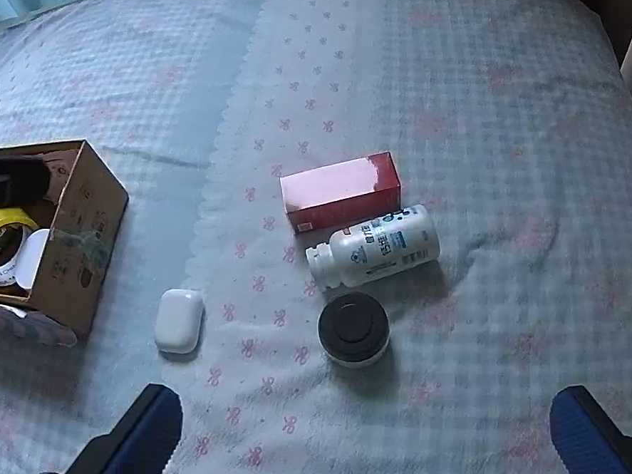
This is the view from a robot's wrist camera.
What's the end-to-end length of the white bottle at (x=395, y=243), in cm? -> About 10.2 centimetres.
Give the depth of the white bottle at (x=395, y=243) relative to the camera. Measure in cm. -> About 33.8 centimetres.
Determine whether the white bottle at (x=395, y=243) is narrower than 6 centimetres. -> Yes.
What is the depth value of the small white case at (x=182, y=307), in cm? -> About 35.9 centimetres.
What would you say the width of the black lid at (x=352, y=323) is, in cm? -> About 5.1 centimetres.
